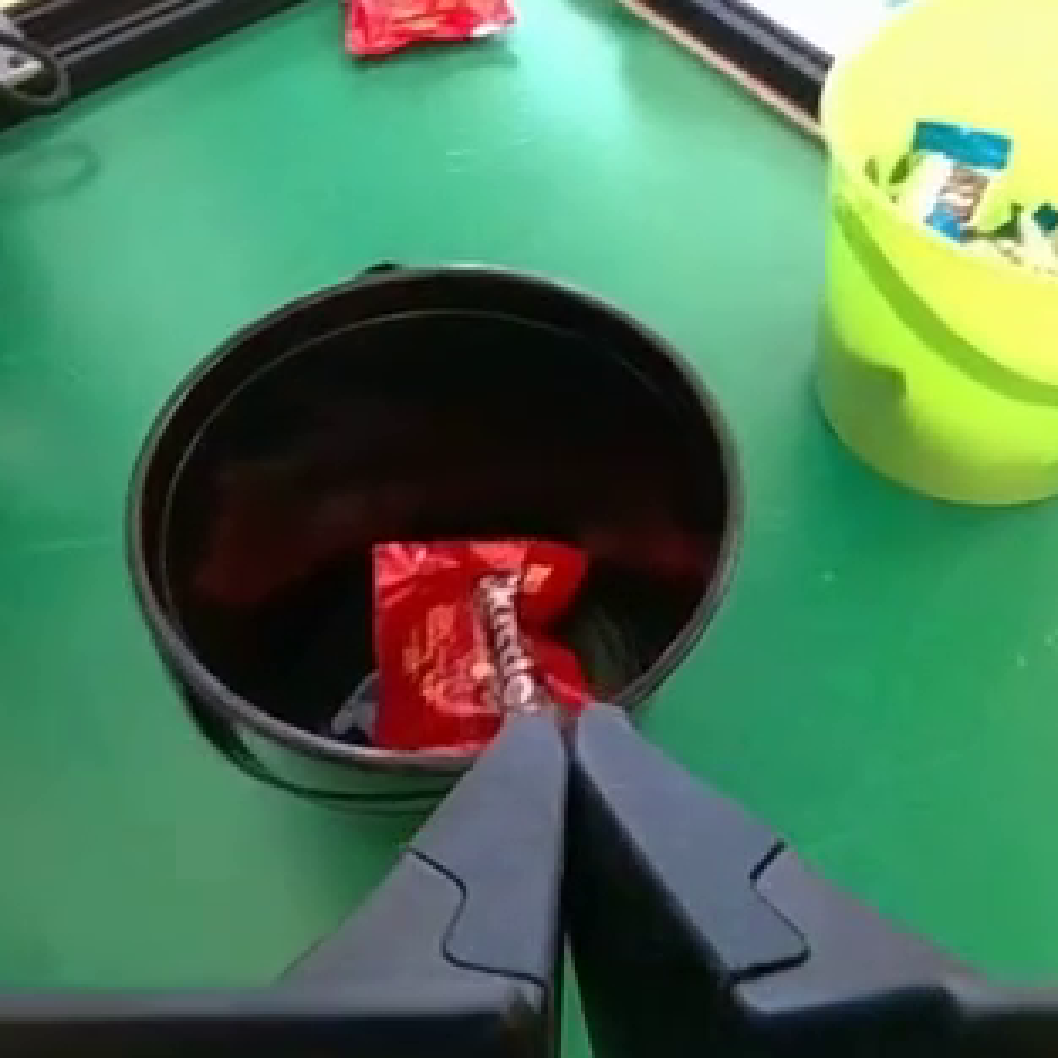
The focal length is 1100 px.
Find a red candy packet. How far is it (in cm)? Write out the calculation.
Position in the image: (471, 599)
Edge pixels: (376, 647), (562, 647)
Size in pixels = 562 - 376 = 186 px
Actual size: about 5.7 cm
Distance from the camera = focal length * actual size / size in pixels = 1100 * 5.7 / 186 = 33.7 cm
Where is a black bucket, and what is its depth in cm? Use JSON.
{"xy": [441, 403], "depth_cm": 32.2}
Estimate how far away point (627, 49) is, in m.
0.547
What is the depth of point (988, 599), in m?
0.363
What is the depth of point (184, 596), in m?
0.278
